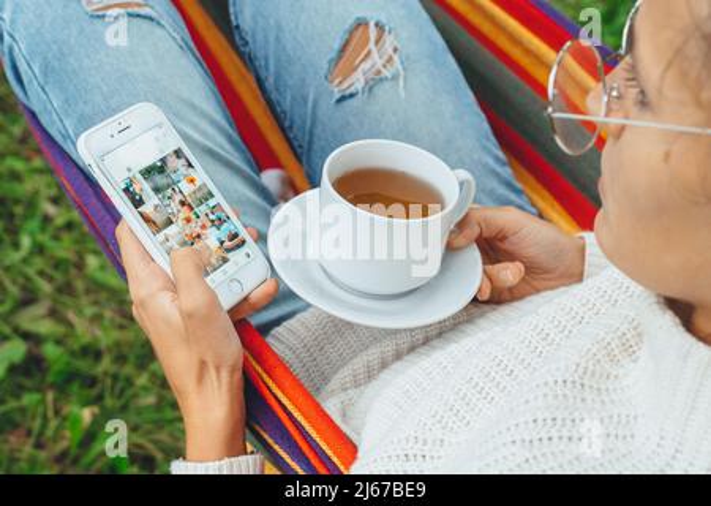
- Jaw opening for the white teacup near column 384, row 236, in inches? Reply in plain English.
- About 3.5 in.
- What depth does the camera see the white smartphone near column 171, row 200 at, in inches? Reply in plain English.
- Around 28.9 in.
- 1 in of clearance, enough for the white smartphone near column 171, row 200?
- No
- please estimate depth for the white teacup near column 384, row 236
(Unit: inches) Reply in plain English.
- The white teacup near column 384, row 236 sits about 26.9 in away.
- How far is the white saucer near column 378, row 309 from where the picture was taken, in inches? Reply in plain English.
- It's about 28.4 in away.
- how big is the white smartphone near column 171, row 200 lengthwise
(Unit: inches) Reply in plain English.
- Roughly 5.3 in.
